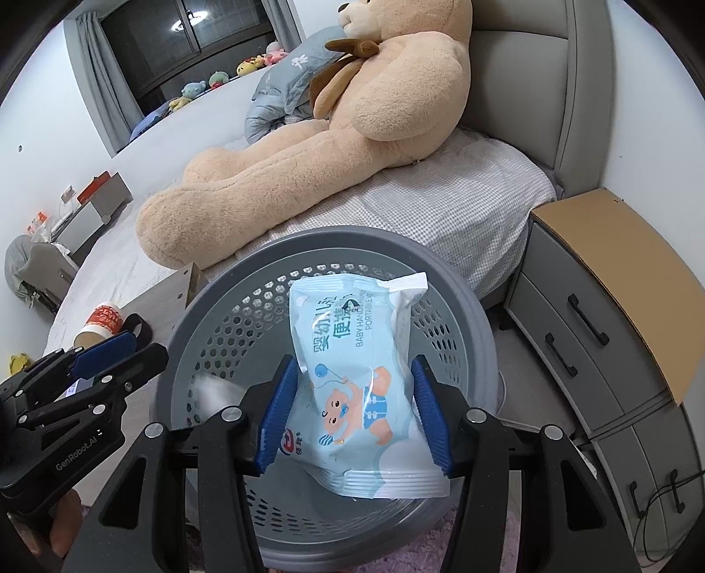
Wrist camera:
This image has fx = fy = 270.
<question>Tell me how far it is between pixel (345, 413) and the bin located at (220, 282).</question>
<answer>Straight line: 204 millimetres.</answer>
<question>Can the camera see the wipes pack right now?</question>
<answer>yes</answer>
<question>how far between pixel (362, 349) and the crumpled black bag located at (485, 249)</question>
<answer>This image doesn't seem to have a crumpled black bag in it.</answer>
